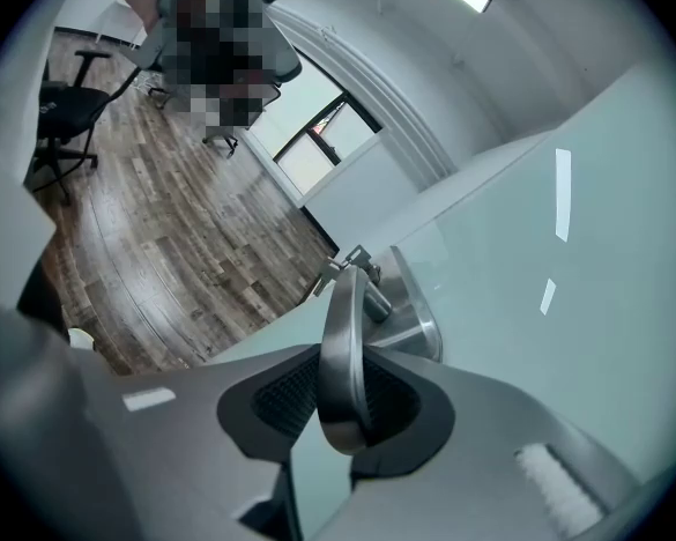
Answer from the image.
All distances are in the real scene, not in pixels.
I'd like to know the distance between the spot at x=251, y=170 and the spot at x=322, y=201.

1.10m.

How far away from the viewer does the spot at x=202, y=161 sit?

1.34m.

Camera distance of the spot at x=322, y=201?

2.43m.

